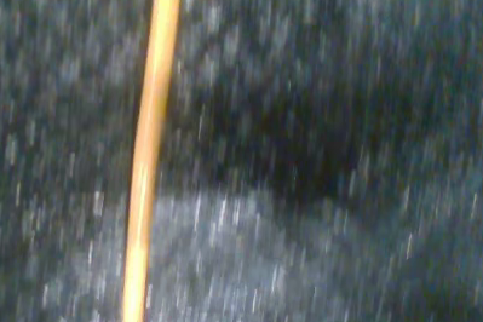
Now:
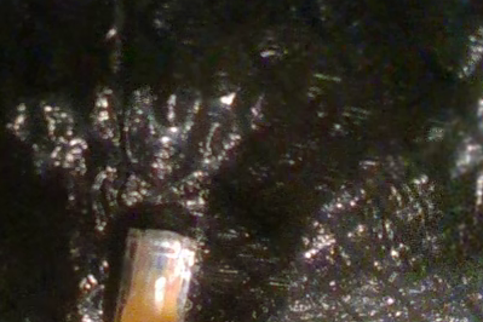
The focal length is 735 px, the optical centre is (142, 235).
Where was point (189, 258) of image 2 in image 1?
out of view
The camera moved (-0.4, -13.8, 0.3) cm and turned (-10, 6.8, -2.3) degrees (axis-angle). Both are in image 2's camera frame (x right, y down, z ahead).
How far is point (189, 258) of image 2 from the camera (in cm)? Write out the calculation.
Same point in image 1: out of view, so can't triangulate
Depth ≈ 12.3 cm
